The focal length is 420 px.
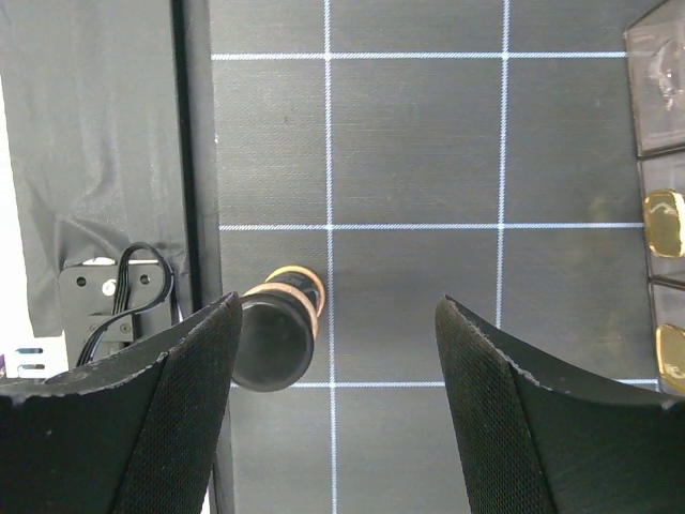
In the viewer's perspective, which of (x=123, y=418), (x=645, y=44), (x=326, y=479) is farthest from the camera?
(x=326, y=479)

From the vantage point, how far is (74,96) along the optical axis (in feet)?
0.830

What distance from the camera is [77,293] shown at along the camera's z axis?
26.2cm

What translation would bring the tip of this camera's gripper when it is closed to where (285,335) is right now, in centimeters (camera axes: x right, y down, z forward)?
(-2.0, 1.3, 1.6)

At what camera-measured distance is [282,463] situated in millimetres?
284

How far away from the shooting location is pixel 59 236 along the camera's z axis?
260 millimetres

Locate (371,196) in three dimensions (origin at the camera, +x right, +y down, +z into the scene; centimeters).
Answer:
(1.7, -3.8, 26.4)

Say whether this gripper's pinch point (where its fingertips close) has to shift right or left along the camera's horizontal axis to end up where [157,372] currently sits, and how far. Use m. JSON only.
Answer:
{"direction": "left", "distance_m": 0.035}

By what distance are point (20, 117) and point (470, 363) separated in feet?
0.967

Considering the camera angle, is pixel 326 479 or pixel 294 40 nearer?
pixel 294 40

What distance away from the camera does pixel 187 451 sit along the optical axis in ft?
0.333

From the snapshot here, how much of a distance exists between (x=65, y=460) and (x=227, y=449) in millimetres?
250

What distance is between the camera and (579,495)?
0.211 feet

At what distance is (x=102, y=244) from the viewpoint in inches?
10.27

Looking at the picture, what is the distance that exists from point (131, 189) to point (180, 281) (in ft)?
0.212

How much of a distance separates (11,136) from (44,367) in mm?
149

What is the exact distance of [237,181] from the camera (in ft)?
0.862

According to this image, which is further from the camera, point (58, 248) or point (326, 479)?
point (326, 479)

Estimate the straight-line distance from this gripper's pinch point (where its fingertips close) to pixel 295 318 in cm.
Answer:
2.4

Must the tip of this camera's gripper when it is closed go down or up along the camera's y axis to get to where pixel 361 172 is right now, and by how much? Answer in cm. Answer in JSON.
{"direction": "up", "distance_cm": 7.0}

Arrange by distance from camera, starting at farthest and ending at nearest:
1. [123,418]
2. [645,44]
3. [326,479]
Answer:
1. [326,479]
2. [645,44]
3. [123,418]

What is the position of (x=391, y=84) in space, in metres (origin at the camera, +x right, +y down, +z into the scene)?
(0.029, -0.106, 0.256)

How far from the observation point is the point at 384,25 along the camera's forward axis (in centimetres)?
25.2

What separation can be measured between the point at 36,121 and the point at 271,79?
146 mm

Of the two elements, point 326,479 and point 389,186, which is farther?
point 326,479

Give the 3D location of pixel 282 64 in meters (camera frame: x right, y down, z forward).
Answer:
(-0.038, -0.117, 0.255)

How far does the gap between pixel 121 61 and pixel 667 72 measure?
31.3cm
